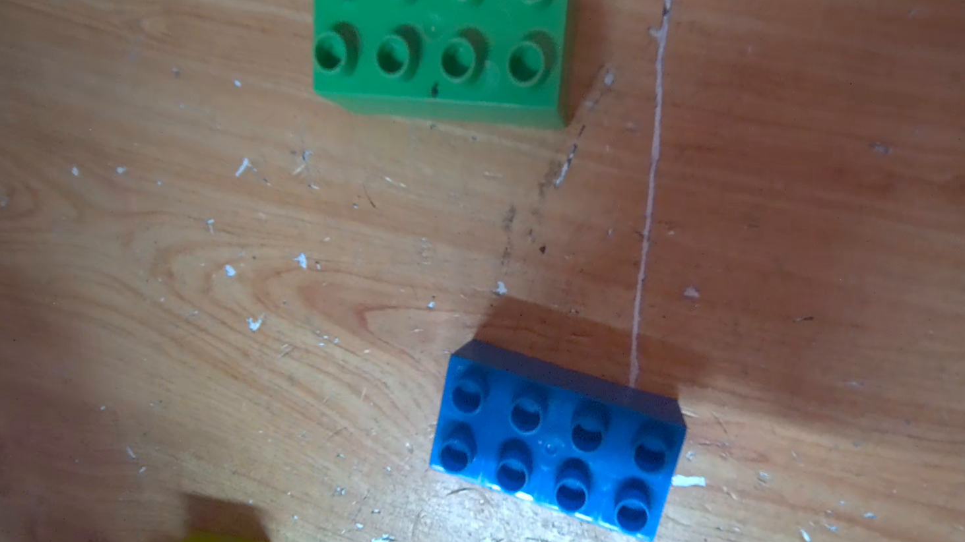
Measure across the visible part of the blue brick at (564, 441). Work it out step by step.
True span ≈ 6.3 cm
Endpoints: (441, 404), (672, 474)
Apparent span = √((672 − 441)² + (474 − 404)²) = 241 px
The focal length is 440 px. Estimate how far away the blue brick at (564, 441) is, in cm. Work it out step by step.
Distance from the camera = focal length × true span ÷ apparent span = 440 × 6.3 ÷ 241 = 11.5 cm
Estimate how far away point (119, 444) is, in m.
0.166
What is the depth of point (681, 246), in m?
0.123
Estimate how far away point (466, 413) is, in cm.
11.7
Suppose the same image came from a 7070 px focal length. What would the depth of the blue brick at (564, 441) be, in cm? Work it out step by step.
Distance from the camera = focal length × true span ÷ apparent span = 7070 × 6.3 ÷ 241 = 184.8 cm
